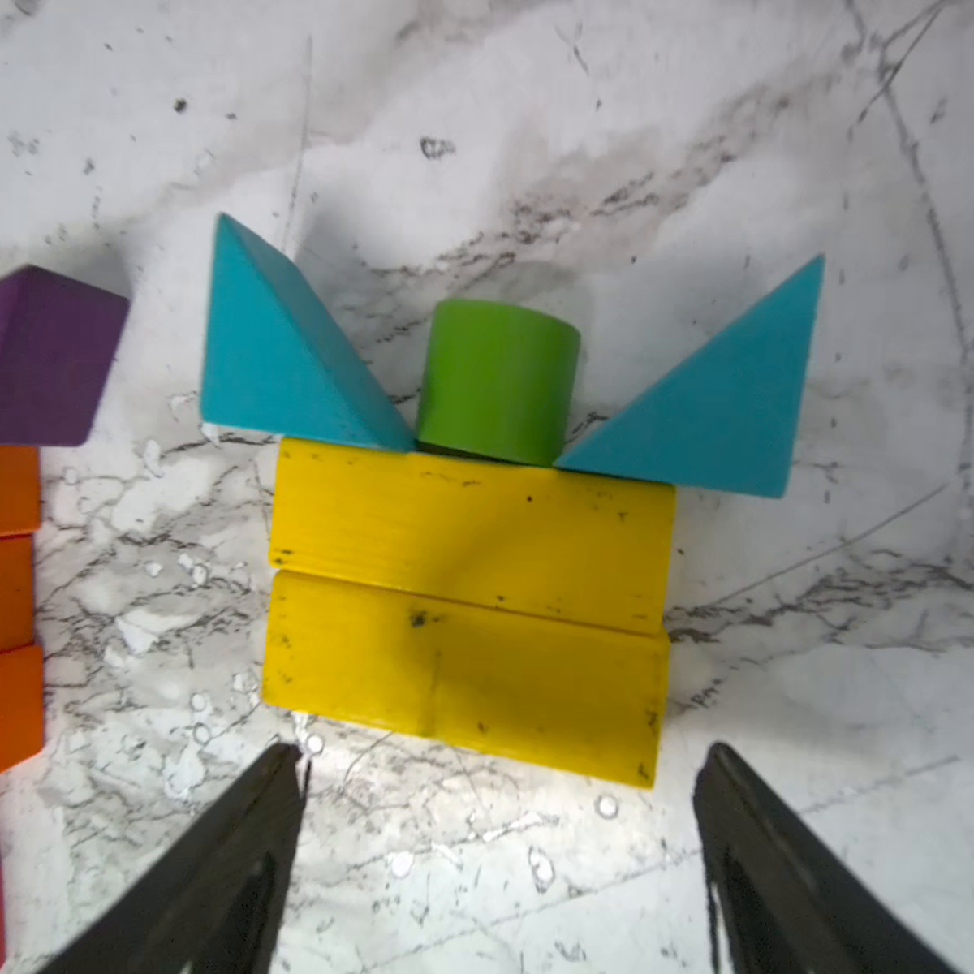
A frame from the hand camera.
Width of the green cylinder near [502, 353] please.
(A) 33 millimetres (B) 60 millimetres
A
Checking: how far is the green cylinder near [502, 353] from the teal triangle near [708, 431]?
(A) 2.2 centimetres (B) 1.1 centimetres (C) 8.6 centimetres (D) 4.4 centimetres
D
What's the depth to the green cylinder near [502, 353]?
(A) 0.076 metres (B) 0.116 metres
B
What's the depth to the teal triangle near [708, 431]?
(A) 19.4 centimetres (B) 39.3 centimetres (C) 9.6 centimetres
C
